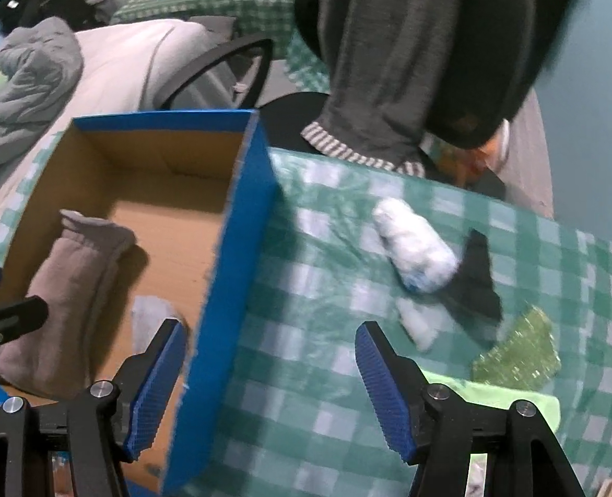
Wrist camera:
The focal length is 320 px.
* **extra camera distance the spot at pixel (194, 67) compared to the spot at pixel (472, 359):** 0.264 m
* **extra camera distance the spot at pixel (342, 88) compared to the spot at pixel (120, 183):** 0.235 m
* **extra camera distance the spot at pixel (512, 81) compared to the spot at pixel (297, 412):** 0.078 m
